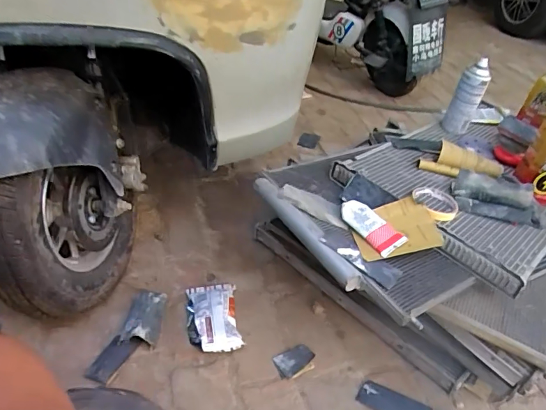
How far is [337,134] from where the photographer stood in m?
1.64

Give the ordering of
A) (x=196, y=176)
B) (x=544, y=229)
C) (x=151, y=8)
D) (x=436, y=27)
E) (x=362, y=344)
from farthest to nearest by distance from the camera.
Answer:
(x=436, y=27)
(x=196, y=176)
(x=362, y=344)
(x=544, y=229)
(x=151, y=8)

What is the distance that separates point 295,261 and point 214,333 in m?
0.28

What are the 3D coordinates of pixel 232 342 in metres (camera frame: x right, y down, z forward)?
(-0.079, 0.272, 0.886)

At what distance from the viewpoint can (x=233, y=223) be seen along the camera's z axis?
4.133ft

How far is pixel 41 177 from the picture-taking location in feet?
2.49

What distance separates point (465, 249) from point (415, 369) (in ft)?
1.00

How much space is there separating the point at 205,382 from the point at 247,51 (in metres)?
0.61

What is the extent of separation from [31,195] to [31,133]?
0.10m

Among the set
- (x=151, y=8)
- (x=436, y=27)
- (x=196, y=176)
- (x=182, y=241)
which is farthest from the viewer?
(x=436, y=27)

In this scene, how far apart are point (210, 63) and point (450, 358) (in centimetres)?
70.4

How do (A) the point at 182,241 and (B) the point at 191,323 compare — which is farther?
(A) the point at 182,241

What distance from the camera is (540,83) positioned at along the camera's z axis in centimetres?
100.9

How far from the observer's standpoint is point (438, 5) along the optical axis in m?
1.65

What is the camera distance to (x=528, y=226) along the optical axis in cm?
79.7

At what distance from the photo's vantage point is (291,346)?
3.033 ft

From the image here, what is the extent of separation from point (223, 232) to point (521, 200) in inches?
28.77

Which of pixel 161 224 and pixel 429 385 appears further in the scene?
pixel 161 224

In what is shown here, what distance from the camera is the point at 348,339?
0.94 m

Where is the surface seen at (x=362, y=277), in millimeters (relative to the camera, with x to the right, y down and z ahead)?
(138, 111, 678)

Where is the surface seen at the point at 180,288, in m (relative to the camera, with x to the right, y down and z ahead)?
(-0.208, 0.190, 1.029)

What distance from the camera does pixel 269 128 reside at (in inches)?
38.22

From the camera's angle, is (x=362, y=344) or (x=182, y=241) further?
(x=182, y=241)
